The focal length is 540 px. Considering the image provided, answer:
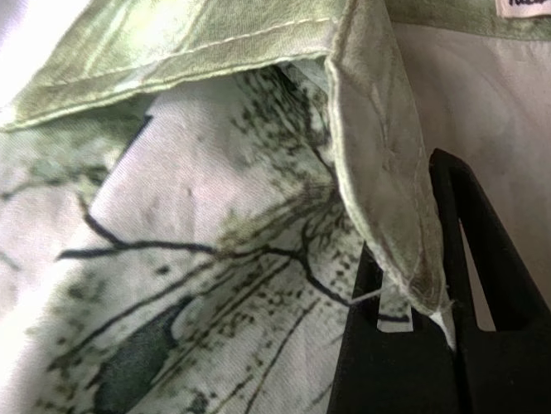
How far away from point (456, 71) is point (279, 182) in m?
0.082

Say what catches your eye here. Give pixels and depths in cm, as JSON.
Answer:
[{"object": "fabric", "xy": [193, 219], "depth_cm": 11.9}]

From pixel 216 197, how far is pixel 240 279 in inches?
0.74

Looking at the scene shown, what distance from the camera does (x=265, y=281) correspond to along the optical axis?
126mm

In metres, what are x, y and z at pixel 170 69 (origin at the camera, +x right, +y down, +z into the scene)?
(-0.021, -0.029, 0.117)

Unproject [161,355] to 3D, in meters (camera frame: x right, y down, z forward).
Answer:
(-0.023, 0.031, 0.119)

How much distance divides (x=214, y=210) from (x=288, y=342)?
0.124 feet

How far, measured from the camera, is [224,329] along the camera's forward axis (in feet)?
0.410

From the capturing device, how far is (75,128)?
12.9cm

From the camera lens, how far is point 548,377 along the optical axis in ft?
0.234

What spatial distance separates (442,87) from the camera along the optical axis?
16.4cm

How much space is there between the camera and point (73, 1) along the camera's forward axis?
13.3cm

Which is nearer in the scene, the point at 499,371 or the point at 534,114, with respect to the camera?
the point at 499,371

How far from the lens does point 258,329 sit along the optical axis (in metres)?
0.129

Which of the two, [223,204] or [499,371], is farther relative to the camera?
[223,204]

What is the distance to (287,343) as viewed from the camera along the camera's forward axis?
13.1 cm

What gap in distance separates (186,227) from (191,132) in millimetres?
22

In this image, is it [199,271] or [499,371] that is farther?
[199,271]
